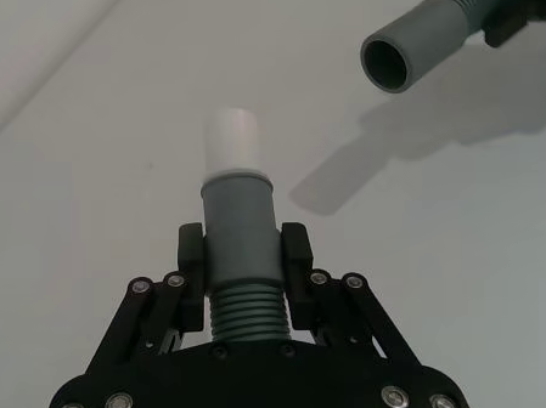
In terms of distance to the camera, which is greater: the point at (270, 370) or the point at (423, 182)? The point at (423, 182).
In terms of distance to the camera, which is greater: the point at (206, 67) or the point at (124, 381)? The point at (206, 67).
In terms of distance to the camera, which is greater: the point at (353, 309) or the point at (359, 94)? The point at (359, 94).
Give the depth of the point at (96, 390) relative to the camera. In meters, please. Roughly 0.098 m.
